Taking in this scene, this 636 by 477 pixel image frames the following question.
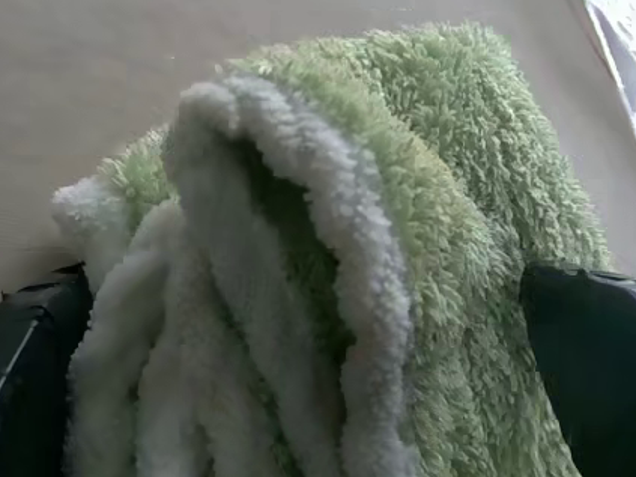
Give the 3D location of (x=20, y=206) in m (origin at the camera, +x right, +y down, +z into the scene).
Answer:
(-0.050, -0.005, 0.096)

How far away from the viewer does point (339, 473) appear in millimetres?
67

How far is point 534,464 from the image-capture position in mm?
99

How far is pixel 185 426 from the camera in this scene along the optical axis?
69mm

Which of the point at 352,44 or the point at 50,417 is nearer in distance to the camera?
the point at 50,417

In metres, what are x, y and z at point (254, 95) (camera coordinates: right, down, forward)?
(-0.007, -0.016, 0.065)

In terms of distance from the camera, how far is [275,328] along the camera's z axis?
0.221 ft

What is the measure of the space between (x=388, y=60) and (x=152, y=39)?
0.055 m

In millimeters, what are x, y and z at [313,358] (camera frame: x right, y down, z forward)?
(-1, 14, 68)

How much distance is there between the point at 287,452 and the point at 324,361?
0.011 metres

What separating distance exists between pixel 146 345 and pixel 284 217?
25 mm

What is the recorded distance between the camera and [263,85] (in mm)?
67

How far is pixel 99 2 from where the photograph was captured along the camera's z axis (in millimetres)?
122

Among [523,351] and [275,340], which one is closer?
[275,340]

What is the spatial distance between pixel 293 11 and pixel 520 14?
10.5cm

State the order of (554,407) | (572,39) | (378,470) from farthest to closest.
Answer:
(572,39) > (554,407) > (378,470)

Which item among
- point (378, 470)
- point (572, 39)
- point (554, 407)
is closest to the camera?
point (378, 470)

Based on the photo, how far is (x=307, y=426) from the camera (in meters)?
0.067

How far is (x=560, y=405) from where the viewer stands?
0.089 meters

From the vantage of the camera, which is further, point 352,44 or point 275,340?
point 352,44

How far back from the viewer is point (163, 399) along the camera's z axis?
7.0cm
